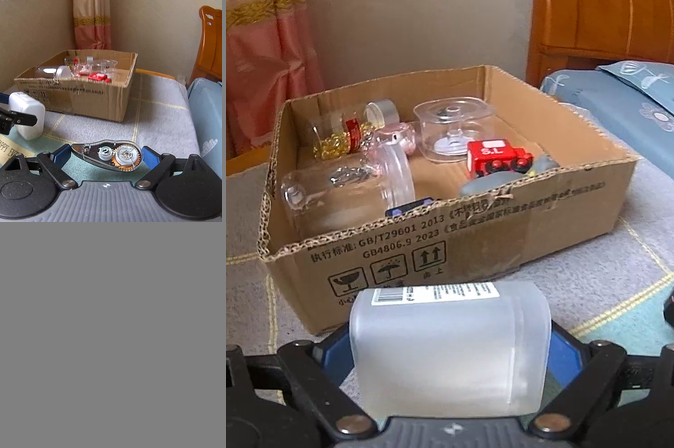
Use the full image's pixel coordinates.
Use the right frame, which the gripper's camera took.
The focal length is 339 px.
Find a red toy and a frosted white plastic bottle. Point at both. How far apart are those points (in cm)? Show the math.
Red toy: pixel (498, 158), depth: about 26.5 cm
Frosted white plastic bottle: pixel (452, 349), depth: about 11.4 cm
Offset in the image plane: about 11.1 cm
Depth offset = 26.5 - 11.4 = 15.1 cm
Total distance = sqrt(offset in the image plane^2 + depth offset^2) = sqrt(11.1^2 + 15.1^2) = 18.7 cm
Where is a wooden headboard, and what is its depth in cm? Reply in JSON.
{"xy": [639, 8], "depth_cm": 85.1}
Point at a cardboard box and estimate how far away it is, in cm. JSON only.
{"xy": [502, 230], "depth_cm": 20.2}
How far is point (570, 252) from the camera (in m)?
0.257
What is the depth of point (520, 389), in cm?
11.7
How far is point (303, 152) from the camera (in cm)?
33.3
